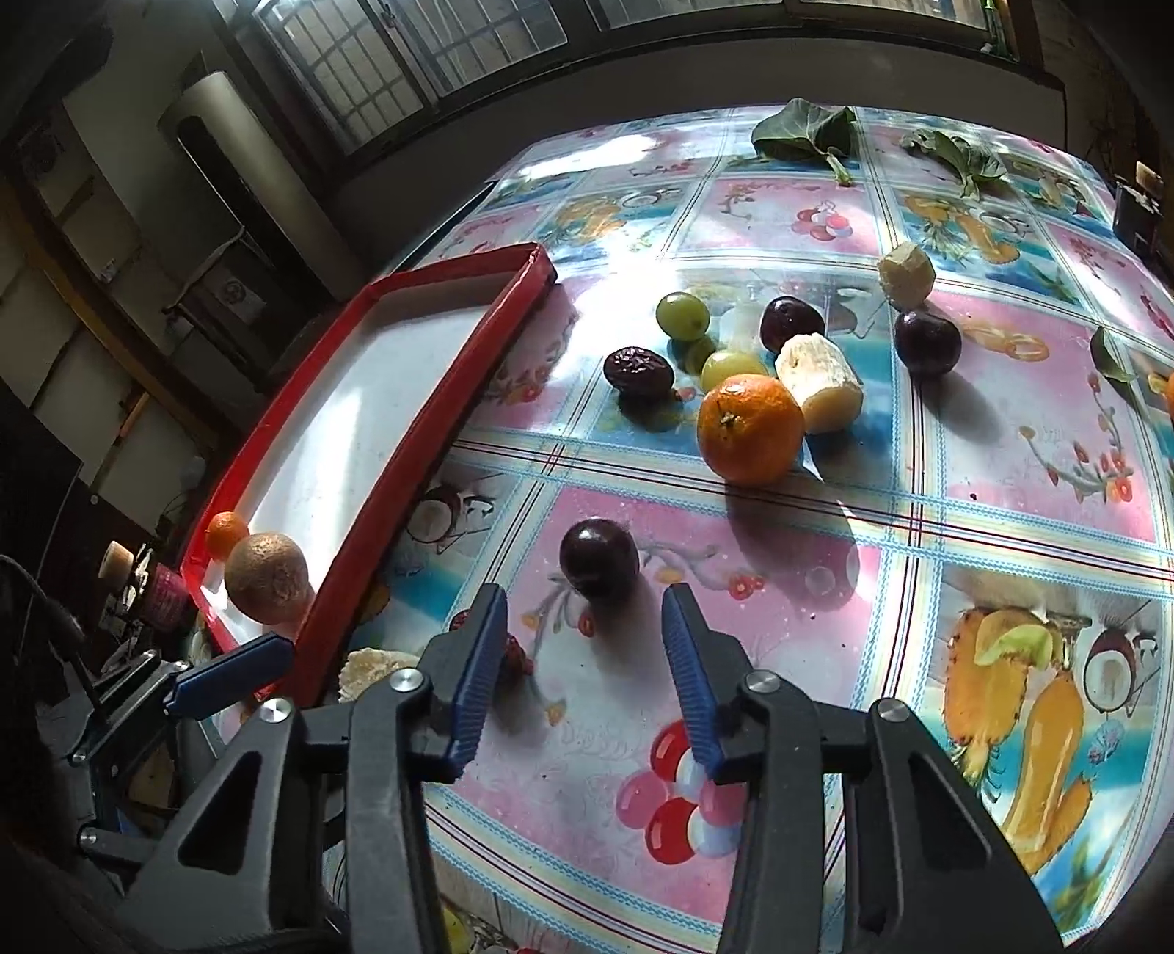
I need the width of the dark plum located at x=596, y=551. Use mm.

25 mm.

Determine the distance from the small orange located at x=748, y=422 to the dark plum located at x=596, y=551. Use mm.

60 mm.

